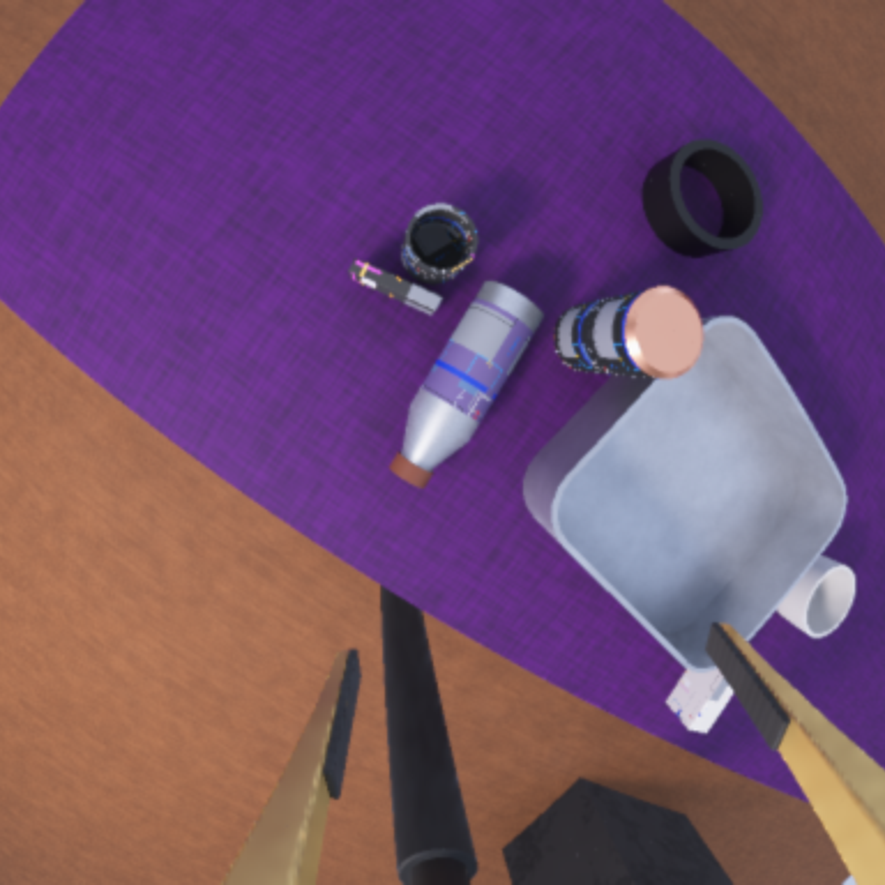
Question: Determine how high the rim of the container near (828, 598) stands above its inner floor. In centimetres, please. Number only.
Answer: 4.8

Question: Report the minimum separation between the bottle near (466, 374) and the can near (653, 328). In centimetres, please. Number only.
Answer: 1.8

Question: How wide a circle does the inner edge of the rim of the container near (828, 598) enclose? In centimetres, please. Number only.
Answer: 7.1

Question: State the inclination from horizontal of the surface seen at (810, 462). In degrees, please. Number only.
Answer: 90

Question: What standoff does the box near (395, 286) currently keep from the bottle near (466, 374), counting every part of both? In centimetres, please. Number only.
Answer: 2.0

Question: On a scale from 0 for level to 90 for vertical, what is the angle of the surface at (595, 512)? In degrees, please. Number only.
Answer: 0

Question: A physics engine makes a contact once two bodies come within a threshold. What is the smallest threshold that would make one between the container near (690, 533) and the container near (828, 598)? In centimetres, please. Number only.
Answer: 5.0

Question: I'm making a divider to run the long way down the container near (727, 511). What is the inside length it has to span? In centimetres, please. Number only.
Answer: 23.2

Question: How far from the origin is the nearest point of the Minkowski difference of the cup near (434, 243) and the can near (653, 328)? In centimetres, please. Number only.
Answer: 8.4

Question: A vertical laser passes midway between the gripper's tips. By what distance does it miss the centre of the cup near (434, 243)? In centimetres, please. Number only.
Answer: 13.6

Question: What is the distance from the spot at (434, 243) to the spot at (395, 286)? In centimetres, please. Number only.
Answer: 5.9

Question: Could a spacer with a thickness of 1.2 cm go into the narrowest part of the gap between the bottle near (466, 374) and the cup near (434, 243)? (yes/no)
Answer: Yes

